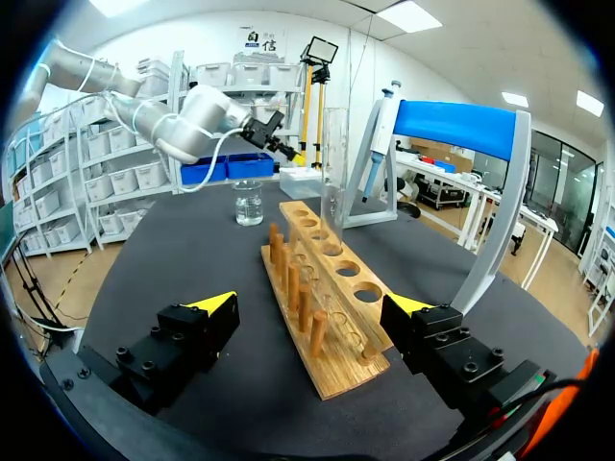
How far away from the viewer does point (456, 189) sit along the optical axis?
283.5 centimetres

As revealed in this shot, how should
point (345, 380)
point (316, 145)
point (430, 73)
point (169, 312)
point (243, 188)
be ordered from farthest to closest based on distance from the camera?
point (430, 73), point (316, 145), point (243, 188), point (345, 380), point (169, 312)

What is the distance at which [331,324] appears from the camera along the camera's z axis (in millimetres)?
190

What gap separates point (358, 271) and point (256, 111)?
1735mm

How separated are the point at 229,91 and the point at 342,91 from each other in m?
1.507

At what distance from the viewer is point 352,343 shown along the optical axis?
0.168 meters

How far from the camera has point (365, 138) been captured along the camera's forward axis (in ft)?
1.170

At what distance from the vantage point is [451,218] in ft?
8.444

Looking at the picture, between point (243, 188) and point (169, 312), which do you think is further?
point (243, 188)

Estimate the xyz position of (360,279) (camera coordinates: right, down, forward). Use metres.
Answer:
(0.038, 0.043, 0.152)

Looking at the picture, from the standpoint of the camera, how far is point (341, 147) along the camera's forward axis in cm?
14.3

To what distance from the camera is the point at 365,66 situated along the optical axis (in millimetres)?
2138

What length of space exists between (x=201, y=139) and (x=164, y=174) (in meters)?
1.705

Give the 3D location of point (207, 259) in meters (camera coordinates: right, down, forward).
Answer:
(-0.171, 0.058, 0.297)

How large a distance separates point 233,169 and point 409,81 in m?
3.133

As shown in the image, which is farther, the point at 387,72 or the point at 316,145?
the point at 387,72

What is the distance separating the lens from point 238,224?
41.6 centimetres

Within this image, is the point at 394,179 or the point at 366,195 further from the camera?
the point at 394,179

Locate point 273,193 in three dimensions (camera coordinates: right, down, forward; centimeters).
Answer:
(-11.8, -9.5, 60.9)

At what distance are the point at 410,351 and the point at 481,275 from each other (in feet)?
0.590

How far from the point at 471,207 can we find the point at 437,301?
5.346ft

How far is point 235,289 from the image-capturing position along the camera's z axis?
246 millimetres

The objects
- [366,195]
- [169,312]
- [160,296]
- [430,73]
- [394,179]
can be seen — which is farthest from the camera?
[430,73]
